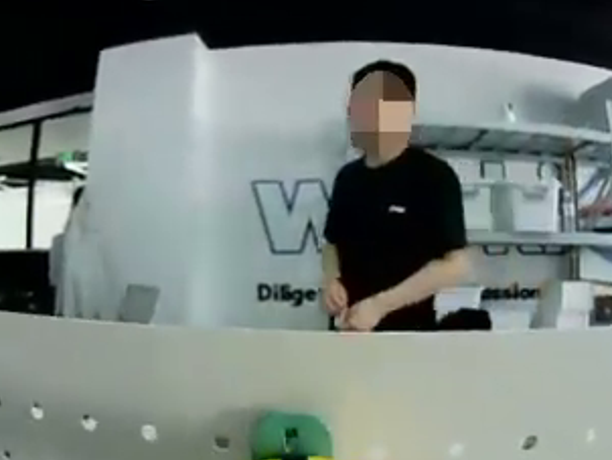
### Of point (596, 371) and point (302, 240), which lies nearer to the camera?
Should be point (596, 371).

### Compared with the green hook near (290, 438), is point (185, 284) farther from the camera? Reply YES or NO.
YES

### Depth ordering question: point (475, 213) in front of point (412, 450) relative to the camera? Reply YES or NO.
NO

### How far back from the lens is point (236, 197)?
Looks like 269.5 cm.

### Distance of point (256, 371) from the lens?
12.6 cm, roughly.

